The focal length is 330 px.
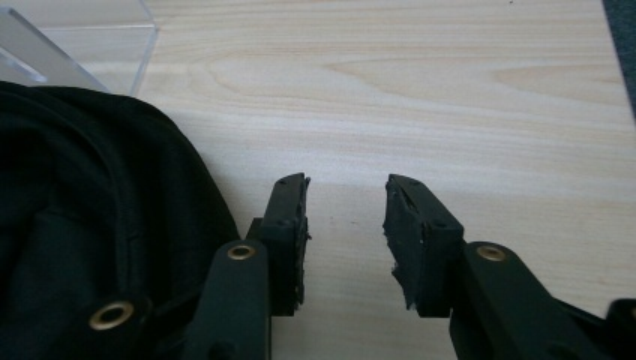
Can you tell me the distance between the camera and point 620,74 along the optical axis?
0.519ft

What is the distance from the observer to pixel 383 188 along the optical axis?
0.152 m

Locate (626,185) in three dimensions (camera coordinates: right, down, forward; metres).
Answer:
(0.132, 0.002, 0.139)

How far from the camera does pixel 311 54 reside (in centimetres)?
18.6

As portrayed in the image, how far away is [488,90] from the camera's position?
0.165 meters

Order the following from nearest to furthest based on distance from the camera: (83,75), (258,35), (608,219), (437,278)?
(437,278)
(608,219)
(83,75)
(258,35)

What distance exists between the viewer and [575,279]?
0.128 metres

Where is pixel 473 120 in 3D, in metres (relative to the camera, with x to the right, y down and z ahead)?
(0.076, -0.029, 0.159)

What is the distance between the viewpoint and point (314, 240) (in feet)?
0.480

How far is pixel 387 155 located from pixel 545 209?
0.071 metres

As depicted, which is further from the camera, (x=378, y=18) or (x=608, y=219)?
(x=378, y=18)

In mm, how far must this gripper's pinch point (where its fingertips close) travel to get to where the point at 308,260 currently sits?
44

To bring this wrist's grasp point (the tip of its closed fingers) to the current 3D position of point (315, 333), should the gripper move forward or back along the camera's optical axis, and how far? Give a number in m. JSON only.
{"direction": "forward", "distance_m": 0.022}

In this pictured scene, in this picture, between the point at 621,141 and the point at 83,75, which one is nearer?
the point at 621,141

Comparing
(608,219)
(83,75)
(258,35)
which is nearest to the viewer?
(608,219)

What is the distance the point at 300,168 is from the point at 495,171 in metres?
0.090

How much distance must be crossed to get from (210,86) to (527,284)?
17.7 cm

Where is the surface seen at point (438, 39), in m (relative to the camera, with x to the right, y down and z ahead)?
(0.067, -0.078, 0.180)

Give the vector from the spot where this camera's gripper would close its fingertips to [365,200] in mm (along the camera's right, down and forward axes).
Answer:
(13, 3, 38)

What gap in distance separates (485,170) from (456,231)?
91 millimetres

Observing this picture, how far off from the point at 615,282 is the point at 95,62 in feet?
0.959

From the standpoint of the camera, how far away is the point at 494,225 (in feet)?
0.457

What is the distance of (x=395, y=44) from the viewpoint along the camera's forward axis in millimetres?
182

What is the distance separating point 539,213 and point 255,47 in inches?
6.72

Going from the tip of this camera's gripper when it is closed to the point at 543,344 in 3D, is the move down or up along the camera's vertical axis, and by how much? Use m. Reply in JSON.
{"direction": "down", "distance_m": 0.018}

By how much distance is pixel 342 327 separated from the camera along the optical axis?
0.134m
